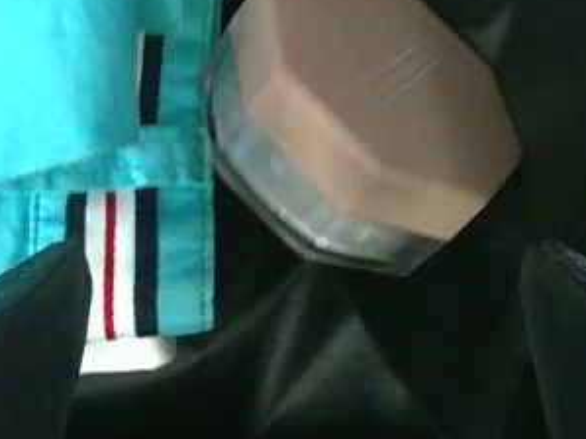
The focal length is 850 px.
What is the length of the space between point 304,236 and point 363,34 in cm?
4.5

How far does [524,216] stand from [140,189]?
83mm

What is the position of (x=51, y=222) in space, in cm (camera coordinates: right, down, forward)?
(-4.8, 0.0, 17.0)

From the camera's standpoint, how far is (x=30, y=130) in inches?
5.82

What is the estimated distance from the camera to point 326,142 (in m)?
0.171

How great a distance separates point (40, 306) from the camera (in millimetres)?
123

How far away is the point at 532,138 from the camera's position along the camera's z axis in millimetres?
186

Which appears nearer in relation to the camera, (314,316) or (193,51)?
(193,51)

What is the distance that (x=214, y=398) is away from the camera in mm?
208

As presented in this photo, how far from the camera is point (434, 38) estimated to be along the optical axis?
0.188 m

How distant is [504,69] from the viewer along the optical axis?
7.61 inches

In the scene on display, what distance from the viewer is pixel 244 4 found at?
0.607 ft

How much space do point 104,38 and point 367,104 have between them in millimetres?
56

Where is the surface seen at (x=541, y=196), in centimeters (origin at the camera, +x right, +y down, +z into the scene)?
(5.4, -0.5, 18.2)

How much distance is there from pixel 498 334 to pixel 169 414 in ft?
0.263

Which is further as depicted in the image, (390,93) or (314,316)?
(314,316)

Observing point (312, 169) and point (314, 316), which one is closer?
point (312, 169)

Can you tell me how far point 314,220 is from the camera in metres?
0.178

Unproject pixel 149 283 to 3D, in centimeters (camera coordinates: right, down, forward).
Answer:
(-3.0, 1.3, 17.8)

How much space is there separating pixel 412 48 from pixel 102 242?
78 millimetres
